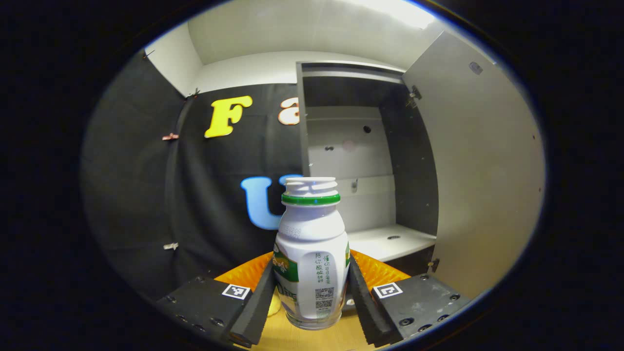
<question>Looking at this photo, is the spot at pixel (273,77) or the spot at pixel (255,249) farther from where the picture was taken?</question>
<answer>The spot at pixel (273,77)</answer>
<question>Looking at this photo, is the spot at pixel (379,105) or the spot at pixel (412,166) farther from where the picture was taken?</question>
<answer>The spot at pixel (379,105)</answer>
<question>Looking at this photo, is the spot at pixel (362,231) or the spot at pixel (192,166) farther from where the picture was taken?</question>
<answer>The spot at pixel (192,166)</answer>
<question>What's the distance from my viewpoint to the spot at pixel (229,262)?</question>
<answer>Roughly 0.665 m</answer>
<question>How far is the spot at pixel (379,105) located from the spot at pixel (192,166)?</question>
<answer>Roughly 1.032 m</answer>
